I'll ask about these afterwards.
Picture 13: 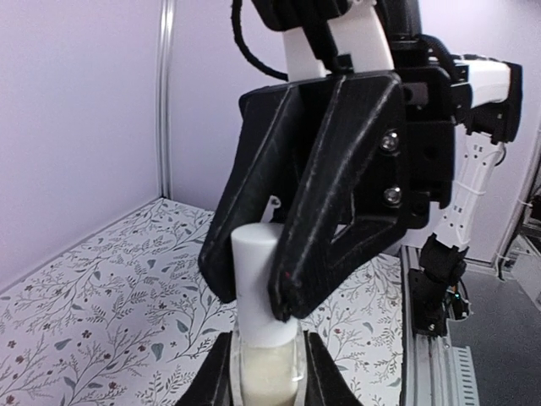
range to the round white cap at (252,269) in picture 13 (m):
0.07
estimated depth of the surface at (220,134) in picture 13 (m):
0.77
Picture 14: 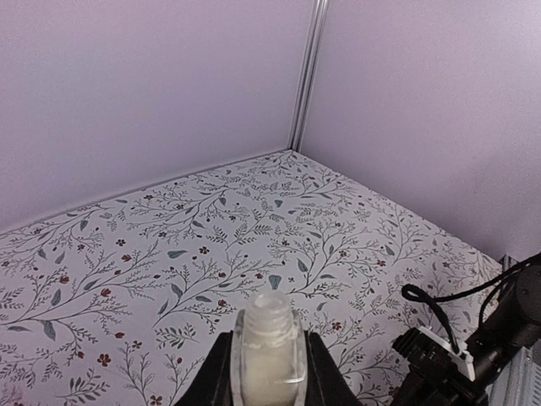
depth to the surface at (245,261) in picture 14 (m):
0.45
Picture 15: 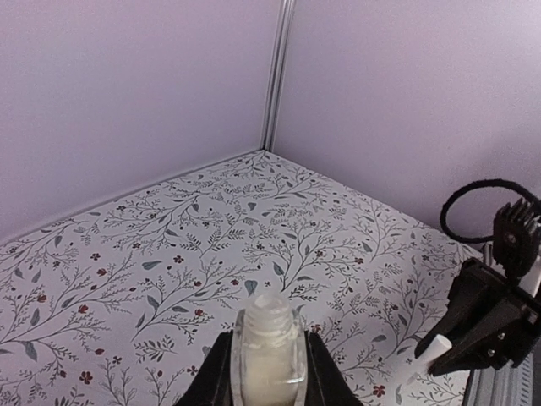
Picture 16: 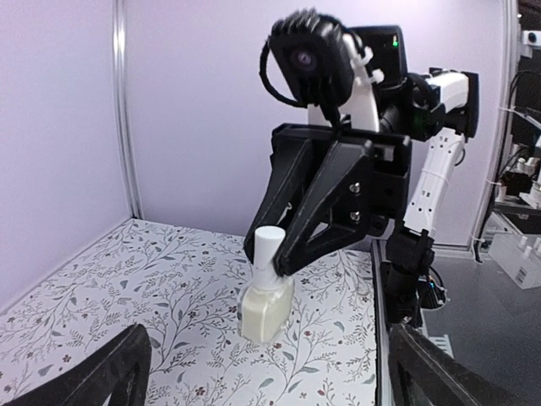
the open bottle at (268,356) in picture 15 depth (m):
0.07
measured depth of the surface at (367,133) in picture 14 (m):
0.77
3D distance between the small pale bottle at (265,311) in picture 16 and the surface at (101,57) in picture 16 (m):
0.83
